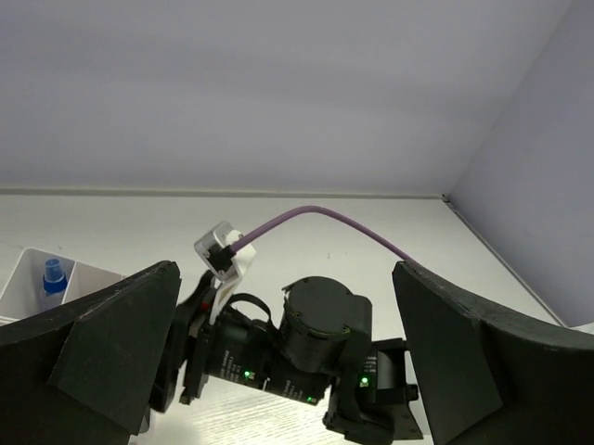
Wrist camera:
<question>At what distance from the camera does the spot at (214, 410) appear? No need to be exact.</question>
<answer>45 cm</answer>
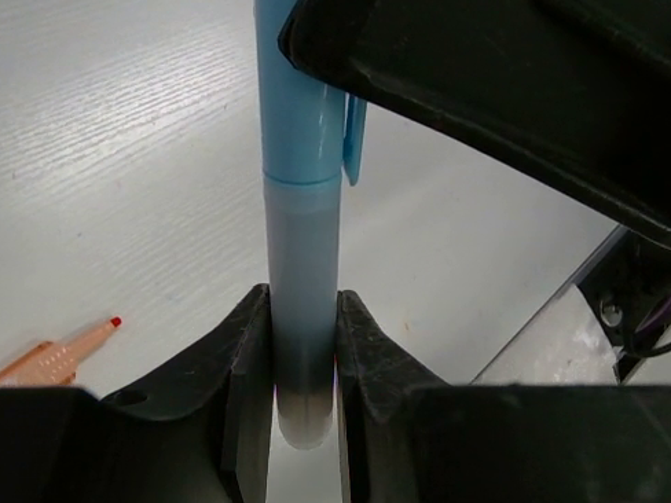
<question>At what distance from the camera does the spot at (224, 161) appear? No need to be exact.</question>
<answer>35 cm</answer>
